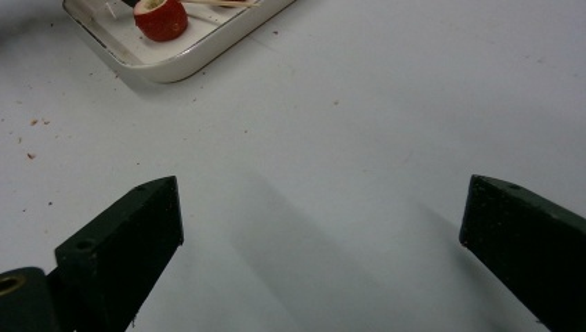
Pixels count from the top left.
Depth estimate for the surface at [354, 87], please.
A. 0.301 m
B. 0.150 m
B. 0.150 m
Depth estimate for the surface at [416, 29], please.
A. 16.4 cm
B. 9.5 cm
A. 16.4 cm
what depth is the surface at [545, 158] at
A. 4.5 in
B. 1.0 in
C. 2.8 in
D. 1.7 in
A. 4.5 in
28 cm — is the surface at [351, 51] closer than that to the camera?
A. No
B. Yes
B. Yes
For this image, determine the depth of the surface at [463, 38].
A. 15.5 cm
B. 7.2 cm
A. 15.5 cm
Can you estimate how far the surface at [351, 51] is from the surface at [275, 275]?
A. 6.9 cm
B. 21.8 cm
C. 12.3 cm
C. 12.3 cm
